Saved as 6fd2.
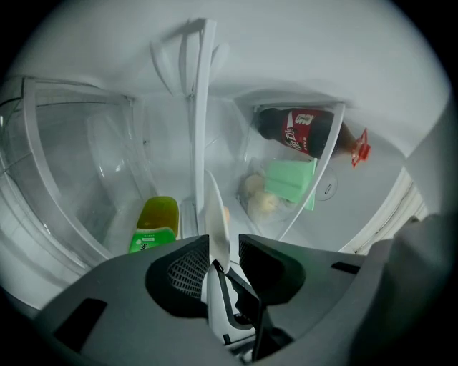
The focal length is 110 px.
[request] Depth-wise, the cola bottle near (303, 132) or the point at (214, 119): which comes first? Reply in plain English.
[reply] It looks like the cola bottle near (303, 132) is nearer.
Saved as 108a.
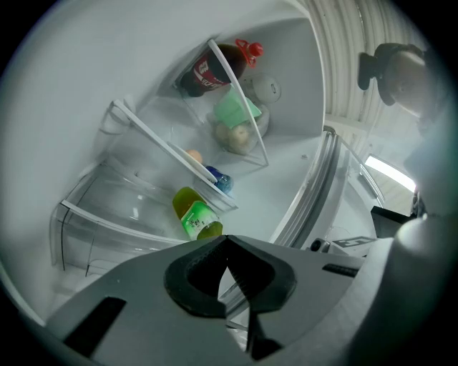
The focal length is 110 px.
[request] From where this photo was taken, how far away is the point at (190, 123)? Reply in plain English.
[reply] It's about 416 mm away.
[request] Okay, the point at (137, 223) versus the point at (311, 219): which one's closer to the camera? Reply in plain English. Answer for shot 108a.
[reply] The point at (311, 219) is in front.
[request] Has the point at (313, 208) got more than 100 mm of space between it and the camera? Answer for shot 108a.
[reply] Yep
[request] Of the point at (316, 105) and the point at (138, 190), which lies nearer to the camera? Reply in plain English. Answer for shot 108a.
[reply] Pretty sure it's the point at (316, 105).
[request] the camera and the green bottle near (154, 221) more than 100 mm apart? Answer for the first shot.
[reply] Yep
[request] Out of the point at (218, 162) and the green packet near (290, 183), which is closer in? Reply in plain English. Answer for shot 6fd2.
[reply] That's the green packet near (290, 183).
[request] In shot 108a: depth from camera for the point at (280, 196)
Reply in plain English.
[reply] I'd say 333 mm.
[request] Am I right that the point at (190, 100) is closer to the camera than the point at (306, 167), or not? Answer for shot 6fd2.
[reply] Nope
